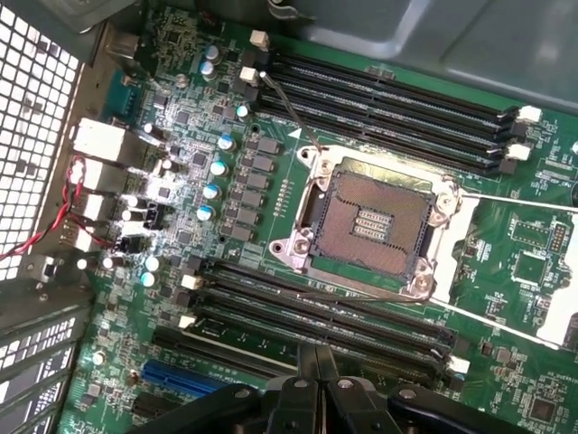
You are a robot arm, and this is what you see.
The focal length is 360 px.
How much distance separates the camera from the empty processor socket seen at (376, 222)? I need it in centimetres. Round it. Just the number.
20
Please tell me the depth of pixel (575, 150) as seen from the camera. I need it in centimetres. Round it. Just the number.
20
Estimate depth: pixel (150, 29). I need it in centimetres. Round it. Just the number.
21
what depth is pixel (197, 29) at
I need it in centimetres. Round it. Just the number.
21
